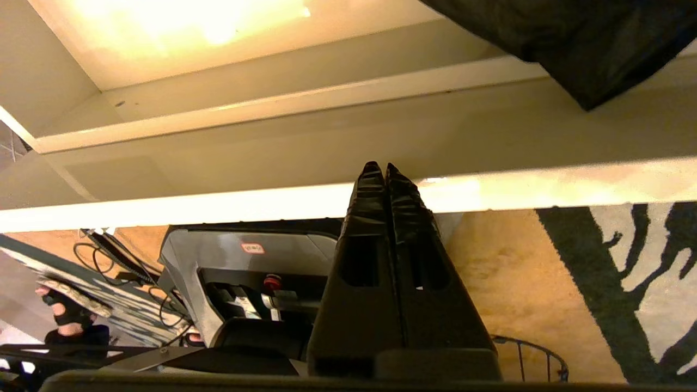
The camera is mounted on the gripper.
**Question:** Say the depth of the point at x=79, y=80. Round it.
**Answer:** Approx. 26 cm.

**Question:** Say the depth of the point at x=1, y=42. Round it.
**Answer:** Approx. 22 cm.

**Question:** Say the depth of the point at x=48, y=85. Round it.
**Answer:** Approx. 25 cm.

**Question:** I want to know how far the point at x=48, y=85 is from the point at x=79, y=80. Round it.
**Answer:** Approx. 2 cm.

